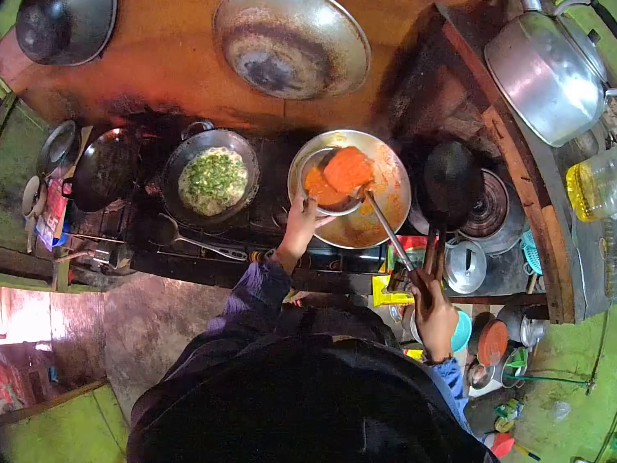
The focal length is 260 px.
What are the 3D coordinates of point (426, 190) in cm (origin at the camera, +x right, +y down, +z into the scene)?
(36.9, -12.8, 73.1)

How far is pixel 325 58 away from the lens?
1.207 ft

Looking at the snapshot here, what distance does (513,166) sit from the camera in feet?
0.975

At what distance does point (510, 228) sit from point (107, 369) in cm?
252.1

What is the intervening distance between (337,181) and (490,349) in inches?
62.44

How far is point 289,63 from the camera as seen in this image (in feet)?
1.236

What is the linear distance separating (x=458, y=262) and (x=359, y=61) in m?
0.741

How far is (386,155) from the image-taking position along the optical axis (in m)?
0.717

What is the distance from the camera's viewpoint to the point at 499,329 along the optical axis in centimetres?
122.9

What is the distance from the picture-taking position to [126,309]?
129.7cm

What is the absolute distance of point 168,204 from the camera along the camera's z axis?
70.1 cm

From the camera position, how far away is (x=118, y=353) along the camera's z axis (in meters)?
1.224

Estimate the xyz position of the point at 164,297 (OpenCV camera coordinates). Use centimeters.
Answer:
(-90.5, 41.2, 137.5)

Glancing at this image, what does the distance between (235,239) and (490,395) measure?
2.112 m

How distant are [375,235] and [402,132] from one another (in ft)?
1.081

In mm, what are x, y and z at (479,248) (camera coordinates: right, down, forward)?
(633, 67, 790)

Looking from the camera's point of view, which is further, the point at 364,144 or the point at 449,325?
the point at 364,144

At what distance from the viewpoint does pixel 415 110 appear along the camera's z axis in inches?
25.73

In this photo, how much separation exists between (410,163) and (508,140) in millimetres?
442
